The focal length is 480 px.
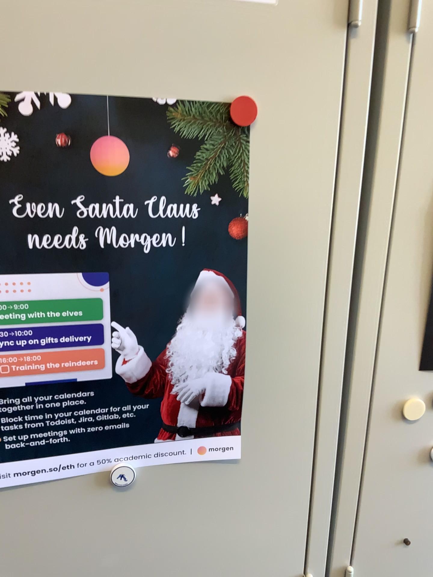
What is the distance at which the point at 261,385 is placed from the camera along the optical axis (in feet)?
1.98

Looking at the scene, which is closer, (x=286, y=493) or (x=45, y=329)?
(x=45, y=329)

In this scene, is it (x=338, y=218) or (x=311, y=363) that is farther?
(x=311, y=363)

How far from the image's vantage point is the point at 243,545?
0.65 meters

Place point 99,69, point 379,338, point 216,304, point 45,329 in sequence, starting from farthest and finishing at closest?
point 379,338 → point 216,304 → point 45,329 → point 99,69

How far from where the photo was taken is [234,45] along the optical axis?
494 millimetres

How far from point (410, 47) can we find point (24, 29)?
410mm

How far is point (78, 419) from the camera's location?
546mm

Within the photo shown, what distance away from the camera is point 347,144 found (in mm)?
546

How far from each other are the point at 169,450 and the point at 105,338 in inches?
6.7

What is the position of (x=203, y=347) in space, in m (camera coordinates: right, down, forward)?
(-0.01, 0.07, 0.56)

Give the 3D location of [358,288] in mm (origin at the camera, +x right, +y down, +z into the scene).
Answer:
(177, 8, 600)

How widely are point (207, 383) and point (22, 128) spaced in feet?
1.10

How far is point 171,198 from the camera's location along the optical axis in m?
0.51

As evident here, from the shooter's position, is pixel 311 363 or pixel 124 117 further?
pixel 311 363

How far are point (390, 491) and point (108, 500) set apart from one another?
1.30 feet

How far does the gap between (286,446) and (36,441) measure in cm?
31

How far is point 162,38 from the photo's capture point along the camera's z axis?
18.8 inches

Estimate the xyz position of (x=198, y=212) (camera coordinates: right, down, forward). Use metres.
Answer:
(-0.02, -0.08, 0.52)

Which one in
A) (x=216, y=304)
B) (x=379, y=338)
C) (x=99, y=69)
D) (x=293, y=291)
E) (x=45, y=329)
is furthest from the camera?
(x=379, y=338)

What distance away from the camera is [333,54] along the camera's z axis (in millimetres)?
519

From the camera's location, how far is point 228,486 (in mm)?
625

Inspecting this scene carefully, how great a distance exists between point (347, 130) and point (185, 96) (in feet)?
0.61
